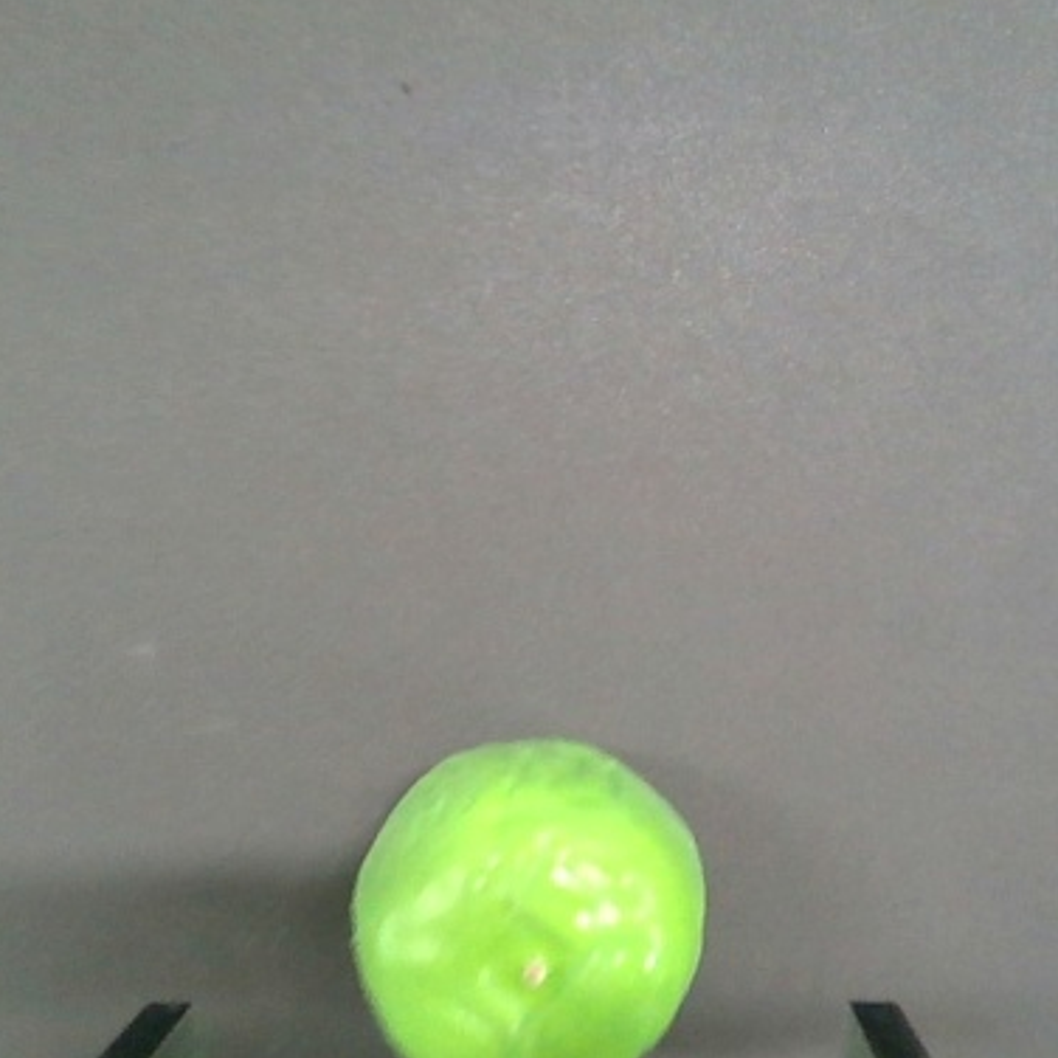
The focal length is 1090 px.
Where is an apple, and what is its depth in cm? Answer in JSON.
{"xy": [530, 924], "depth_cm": 20.0}
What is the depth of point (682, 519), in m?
0.268
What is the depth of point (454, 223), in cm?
25.8
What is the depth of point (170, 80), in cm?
25.0
